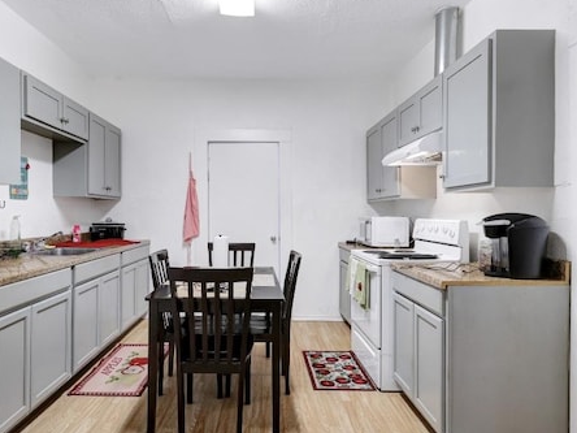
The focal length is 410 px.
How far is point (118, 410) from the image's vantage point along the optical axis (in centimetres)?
245

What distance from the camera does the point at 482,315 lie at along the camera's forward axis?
2029 mm

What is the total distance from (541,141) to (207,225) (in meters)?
3.29

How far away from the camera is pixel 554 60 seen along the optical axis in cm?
212

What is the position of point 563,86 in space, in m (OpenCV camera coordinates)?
(1.33, -0.63, 2.07)

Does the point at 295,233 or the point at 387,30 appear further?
the point at 295,233

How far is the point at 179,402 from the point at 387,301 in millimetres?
1486

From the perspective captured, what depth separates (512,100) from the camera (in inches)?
83.1

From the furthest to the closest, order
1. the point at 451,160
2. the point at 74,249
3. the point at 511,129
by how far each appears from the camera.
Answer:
the point at 74,249
the point at 451,160
the point at 511,129

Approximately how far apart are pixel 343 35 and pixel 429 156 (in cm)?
129

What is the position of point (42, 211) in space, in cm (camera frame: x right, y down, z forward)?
(-215, -5, 349)

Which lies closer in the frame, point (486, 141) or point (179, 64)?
point (486, 141)

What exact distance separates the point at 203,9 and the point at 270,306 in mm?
2194

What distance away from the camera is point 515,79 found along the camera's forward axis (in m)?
2.11

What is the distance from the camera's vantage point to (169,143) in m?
4.56

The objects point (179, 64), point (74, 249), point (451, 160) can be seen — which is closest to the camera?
point (451, 160)

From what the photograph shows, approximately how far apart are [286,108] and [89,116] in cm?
206

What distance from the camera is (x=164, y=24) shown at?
10.5ft

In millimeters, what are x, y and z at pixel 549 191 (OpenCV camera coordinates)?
(1309, -126, 2154)

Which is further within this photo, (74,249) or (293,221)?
(293,221)

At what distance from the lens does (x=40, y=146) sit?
3470mm

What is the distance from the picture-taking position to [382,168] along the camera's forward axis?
402 centimetres

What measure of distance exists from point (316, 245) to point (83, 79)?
308cm
